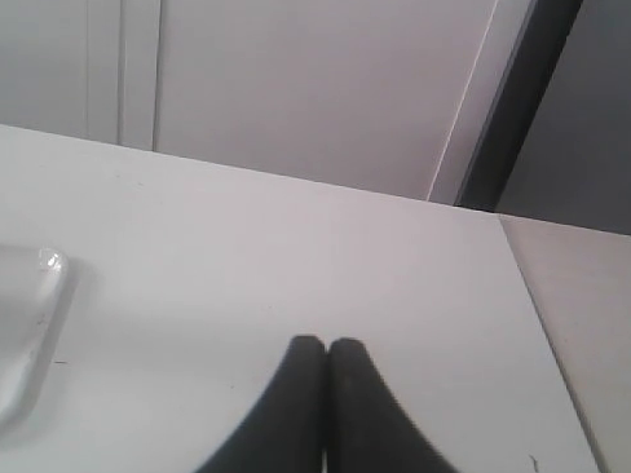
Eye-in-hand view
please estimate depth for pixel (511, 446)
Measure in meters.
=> 0.484m or so.
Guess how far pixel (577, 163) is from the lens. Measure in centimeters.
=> Maybe 110.5cm.
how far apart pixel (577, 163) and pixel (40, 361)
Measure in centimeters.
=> 93.6cm or so.
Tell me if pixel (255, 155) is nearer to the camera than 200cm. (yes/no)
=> Yes
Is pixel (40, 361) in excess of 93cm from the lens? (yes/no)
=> No
